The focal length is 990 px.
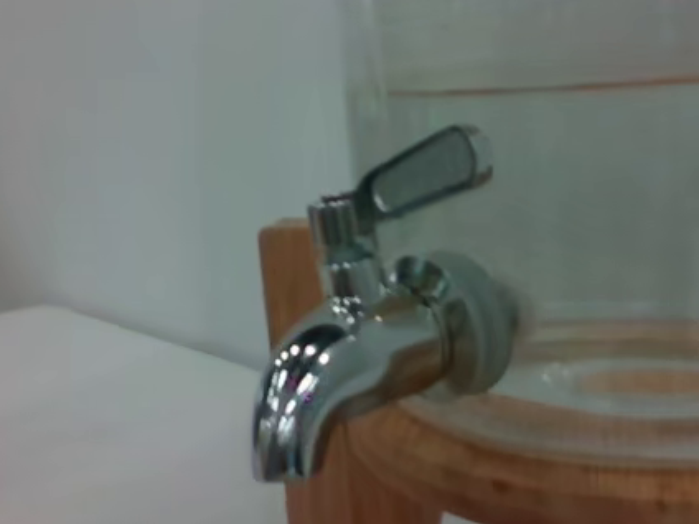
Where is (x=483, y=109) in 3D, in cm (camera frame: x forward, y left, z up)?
(21.0, -2.8, 3.2)

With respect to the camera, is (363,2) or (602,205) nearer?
(602,205)

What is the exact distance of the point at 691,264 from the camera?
0.21 meters

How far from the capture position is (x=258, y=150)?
1.839 feet

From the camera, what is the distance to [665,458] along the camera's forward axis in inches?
8.25

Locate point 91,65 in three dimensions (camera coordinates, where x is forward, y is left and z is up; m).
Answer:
(0.664, 0.168, 0.129)

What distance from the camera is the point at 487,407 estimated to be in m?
0.23

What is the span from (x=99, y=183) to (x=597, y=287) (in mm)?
537

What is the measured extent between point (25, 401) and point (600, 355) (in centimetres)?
45.7

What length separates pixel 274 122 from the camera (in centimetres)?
54.3

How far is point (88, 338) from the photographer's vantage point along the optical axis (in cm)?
71.8

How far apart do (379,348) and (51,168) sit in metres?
0.58

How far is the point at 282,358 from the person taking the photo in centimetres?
20.4

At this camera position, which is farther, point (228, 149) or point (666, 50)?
point (228, 149)

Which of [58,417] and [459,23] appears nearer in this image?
[459,23]

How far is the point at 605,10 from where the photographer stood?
7.74 inches

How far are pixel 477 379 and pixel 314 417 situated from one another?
4.1 centimetres

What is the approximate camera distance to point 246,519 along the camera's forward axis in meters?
0.43

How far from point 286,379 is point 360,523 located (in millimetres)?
113

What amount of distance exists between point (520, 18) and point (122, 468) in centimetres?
35.5

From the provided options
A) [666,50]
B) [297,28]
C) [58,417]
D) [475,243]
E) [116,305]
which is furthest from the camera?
[116,305]

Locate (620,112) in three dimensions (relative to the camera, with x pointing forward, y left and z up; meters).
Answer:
(0.201, -0.055, 0.030)

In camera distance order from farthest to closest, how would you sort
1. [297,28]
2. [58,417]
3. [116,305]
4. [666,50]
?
1. [116,305]
2. [58,417]
3. [297,28]
4. [666,50]
